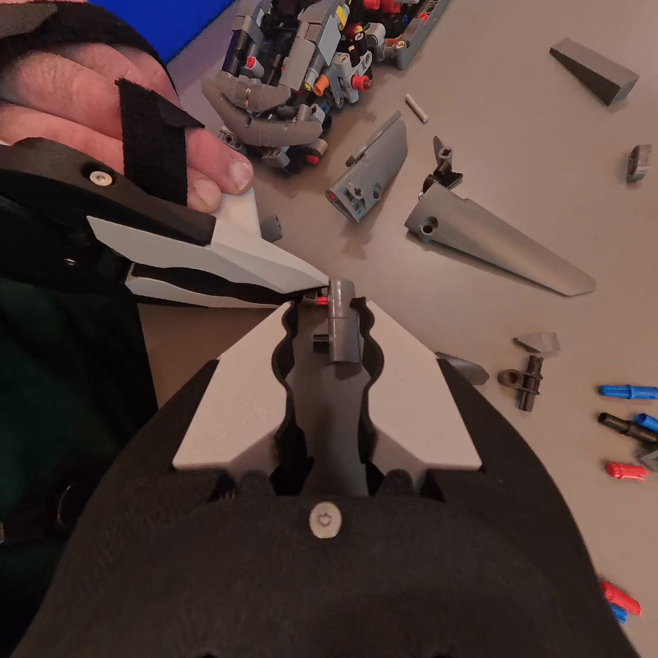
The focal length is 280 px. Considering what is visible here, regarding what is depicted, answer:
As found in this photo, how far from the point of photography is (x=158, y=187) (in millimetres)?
108

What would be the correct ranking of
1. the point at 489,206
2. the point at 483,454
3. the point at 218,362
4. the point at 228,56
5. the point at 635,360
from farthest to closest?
the point at 228,56, the point at 489,206, the point at 635,360, the point at 218,362, the point at 483,454

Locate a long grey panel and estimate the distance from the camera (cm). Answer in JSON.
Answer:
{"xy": [498, 245], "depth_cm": 13.1}

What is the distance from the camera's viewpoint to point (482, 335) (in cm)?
13.2

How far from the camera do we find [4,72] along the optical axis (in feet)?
0.303

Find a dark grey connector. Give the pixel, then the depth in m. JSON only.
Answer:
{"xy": [341, 320], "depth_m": 0.146}

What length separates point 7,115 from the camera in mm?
95

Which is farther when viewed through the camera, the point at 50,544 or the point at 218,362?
the point at 50,544

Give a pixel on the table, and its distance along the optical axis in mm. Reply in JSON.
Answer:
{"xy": [498, 107], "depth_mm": 153}

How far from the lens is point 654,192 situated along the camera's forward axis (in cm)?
12.1

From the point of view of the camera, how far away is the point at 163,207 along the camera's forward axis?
101mm

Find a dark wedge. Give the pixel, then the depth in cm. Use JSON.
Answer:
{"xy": [594, 71], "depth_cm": 13.3}

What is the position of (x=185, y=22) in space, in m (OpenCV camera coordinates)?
(-0.136, -0.289, 0.261)

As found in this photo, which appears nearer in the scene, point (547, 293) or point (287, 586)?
point (287, 586)

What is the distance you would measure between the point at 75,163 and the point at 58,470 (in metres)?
0.146

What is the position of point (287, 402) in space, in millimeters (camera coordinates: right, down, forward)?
(-12, 21, 77)

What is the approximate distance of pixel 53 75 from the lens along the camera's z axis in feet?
0.315

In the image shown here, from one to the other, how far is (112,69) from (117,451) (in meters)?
0.190

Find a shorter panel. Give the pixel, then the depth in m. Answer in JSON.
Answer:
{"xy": [370, 178], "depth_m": 0.150}

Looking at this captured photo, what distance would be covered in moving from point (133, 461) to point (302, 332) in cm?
11.1

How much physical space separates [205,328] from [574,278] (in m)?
0.208

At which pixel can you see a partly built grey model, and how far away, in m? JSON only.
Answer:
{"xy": [302, 71], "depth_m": 0.154}

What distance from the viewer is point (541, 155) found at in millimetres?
140
